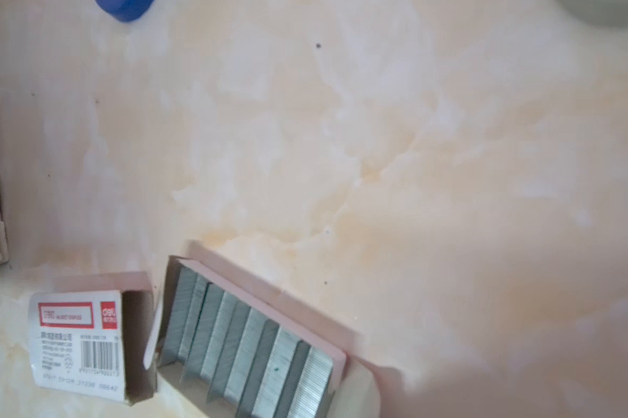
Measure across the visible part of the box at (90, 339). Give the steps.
Physical size ~ 4.9 cm
Endpoints: (90, 276), (91, 396)
Apparent size = sqrt((91 - 90)**2 + (396 - 276)**2) = 120 px
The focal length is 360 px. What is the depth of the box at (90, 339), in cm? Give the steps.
Distance from the camera = focal length * physical size / apparent size = 360 * 4.9 / 120 = 14.7 cm
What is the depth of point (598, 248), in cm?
8.0
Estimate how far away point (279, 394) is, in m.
0.111
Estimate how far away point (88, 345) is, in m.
0.142
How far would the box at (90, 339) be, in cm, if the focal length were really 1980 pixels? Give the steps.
Distance from the camera = focal length * physical size / apparent size = 1980 * 4.9 / 120 = 80.8 cm
